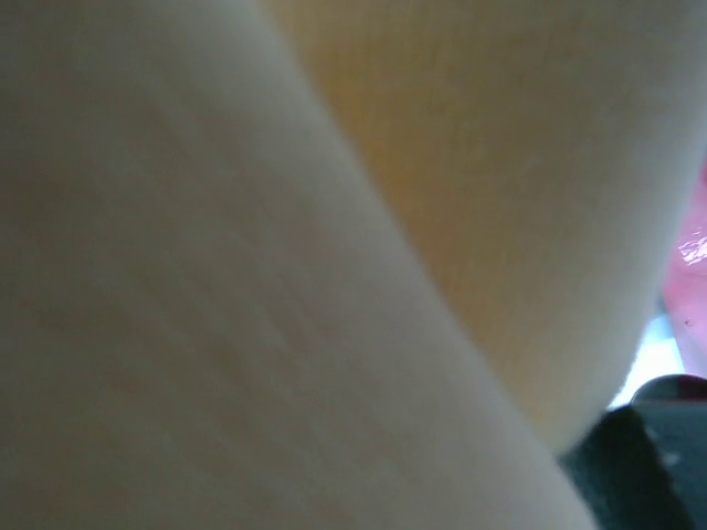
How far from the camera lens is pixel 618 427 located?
0.036 m

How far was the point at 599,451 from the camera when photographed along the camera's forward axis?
0.039 meters

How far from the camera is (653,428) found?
3.3 cm

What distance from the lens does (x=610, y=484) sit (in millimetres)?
37

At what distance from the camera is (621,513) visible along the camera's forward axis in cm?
3.6

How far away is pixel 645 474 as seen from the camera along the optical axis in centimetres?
3.3

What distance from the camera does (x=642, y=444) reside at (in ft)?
0.109

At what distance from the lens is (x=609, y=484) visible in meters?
0.037

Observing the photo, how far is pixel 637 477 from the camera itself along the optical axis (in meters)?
0.034
